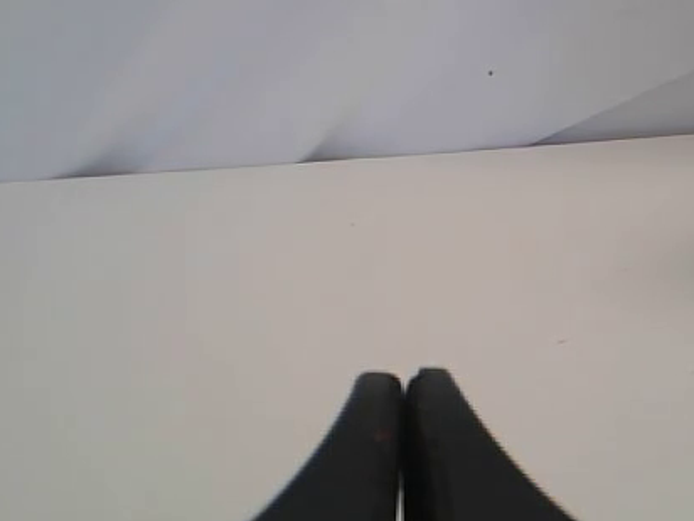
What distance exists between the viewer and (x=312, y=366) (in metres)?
0.456

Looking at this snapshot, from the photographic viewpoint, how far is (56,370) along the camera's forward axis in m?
0.481

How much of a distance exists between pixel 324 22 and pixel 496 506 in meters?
0.580

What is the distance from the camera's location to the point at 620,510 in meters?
0.345

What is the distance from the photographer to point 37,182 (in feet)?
2.355

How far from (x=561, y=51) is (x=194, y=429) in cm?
40.9

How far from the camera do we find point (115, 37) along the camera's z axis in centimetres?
63.6

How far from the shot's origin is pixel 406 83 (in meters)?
0.653

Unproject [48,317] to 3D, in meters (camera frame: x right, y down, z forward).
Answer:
(-0.184, 0.035, 0.530)

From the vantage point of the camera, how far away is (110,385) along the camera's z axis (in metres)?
0.463

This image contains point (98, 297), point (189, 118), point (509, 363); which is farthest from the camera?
point (189, 118)

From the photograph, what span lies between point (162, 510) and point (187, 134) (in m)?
0.377

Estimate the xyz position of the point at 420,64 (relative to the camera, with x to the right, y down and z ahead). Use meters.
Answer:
(0.057, -0.153, 0.644)

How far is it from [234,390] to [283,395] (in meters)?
0.027

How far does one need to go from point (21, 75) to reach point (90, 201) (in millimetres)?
108

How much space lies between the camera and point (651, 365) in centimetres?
42.3

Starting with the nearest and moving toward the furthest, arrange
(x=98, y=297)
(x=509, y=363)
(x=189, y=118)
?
(x=509, y=363)
(x=98, y=297)
(x=189, y=118)

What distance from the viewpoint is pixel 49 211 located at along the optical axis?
669 millimetres

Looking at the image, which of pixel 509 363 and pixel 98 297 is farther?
pixel 98 297

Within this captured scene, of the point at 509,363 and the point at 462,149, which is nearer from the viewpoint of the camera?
the point at 509,363

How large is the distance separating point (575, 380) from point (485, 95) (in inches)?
12.16

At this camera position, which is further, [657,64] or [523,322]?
[657,64]

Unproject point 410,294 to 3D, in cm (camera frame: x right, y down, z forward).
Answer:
(3.9, 2.1, 50.6)
